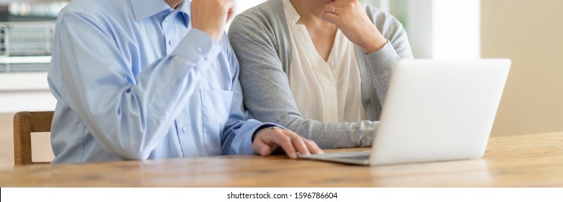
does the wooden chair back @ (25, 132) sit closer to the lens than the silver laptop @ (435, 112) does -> no
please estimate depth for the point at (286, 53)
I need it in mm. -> 2577 mm or so.
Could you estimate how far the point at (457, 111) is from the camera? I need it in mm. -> Depth: 1937 mm.
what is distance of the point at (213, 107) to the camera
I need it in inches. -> It's about 92.1 in away.
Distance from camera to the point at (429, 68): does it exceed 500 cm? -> no
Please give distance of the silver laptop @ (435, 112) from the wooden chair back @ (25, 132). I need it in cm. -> Around 93.7 cm.
